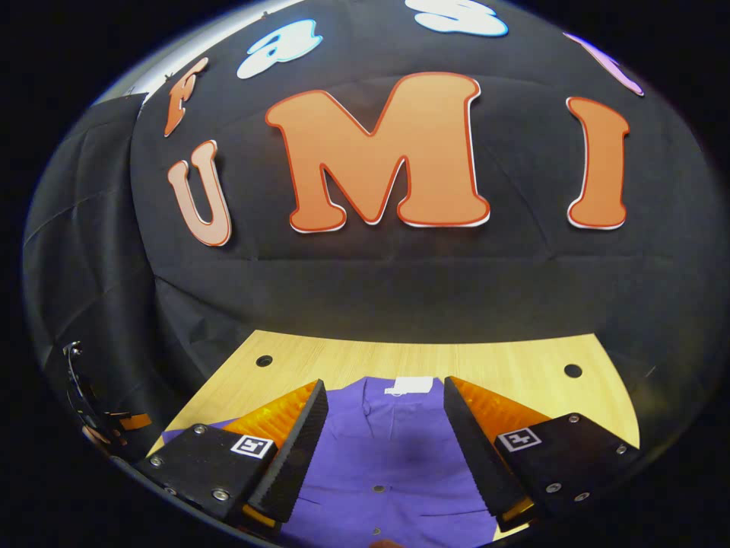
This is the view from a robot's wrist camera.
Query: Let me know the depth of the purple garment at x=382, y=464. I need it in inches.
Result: I'd say 11.3 inches.
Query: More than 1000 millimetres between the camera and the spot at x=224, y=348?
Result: Nope.
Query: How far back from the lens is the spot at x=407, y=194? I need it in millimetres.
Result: That's 365 millimetres.
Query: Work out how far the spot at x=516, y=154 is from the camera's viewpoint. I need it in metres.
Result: Somewhere near 0.273 metres.
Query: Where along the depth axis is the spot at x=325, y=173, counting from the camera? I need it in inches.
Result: It's about 14.7 inches away.
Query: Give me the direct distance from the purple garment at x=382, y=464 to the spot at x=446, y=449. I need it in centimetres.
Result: They're about 11.6 centimetres apart.
